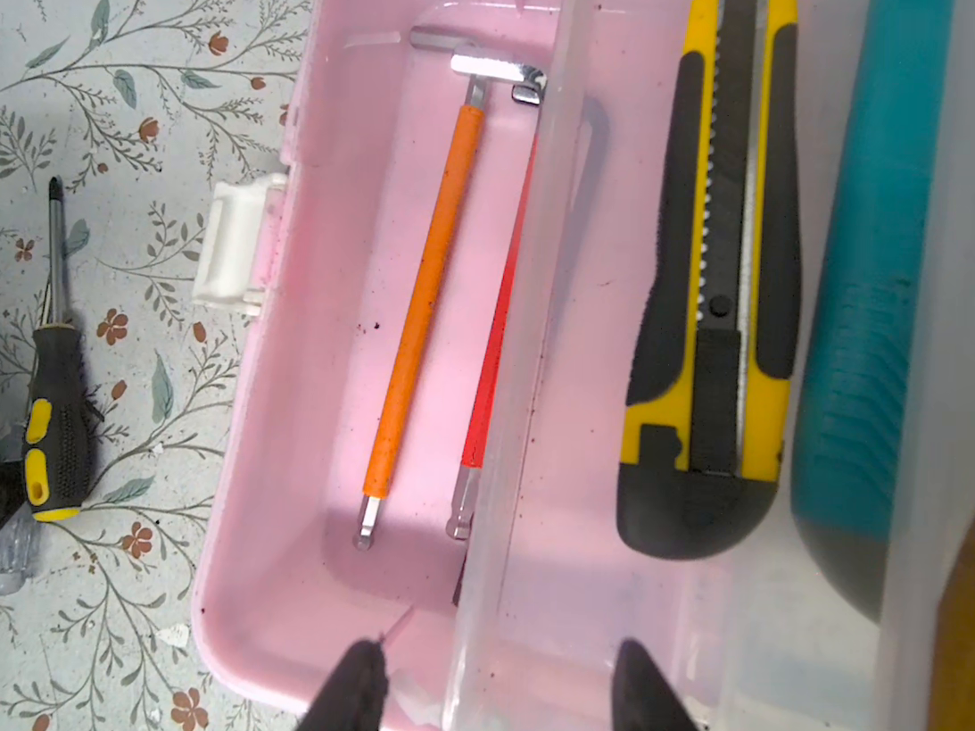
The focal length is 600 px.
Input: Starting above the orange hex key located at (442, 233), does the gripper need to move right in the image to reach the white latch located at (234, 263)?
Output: no
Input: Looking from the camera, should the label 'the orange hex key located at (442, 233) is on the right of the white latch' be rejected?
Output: no
